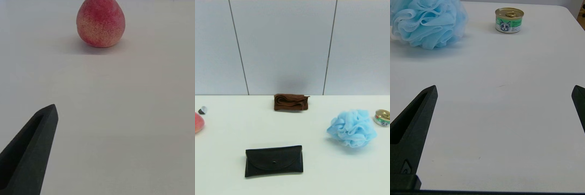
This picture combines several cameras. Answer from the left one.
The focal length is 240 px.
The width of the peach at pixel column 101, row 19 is 2.9 inches.
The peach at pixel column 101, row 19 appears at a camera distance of 13.5 inches.
